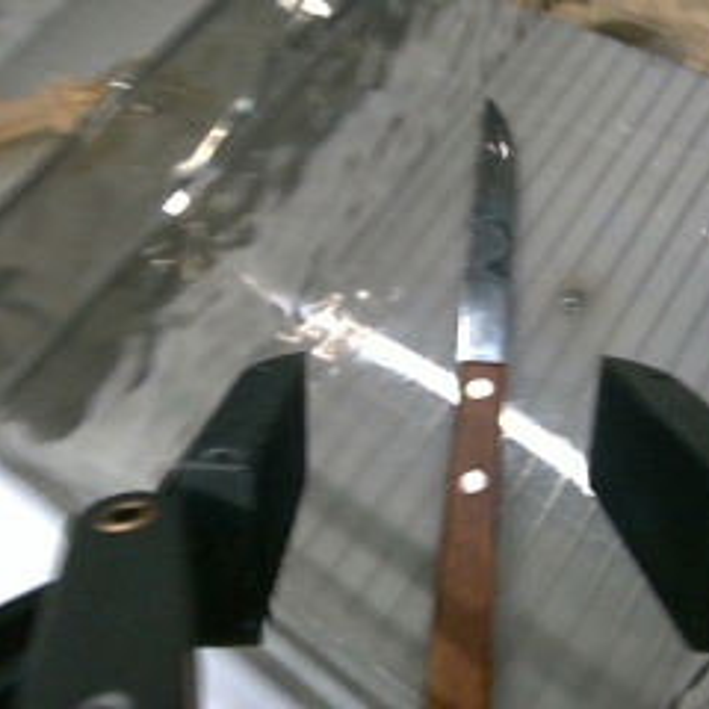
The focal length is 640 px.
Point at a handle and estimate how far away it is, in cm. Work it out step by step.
Pixel: (462, 627)
Endpoints: (441, 534), (494, 538)
Size in pixels = sqrt((494 - 441)**2 + (538 - 534)**2) = 53 px
Actual size ~ 1.5 cm
Depth = focal length * actual size / size in pixels = 640 * 1.5 / 53 = 18.1 cm
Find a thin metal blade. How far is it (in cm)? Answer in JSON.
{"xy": [485, 299], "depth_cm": 21.0}
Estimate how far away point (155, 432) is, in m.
0.204
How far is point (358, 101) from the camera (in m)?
0.248
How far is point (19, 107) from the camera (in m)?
0.258
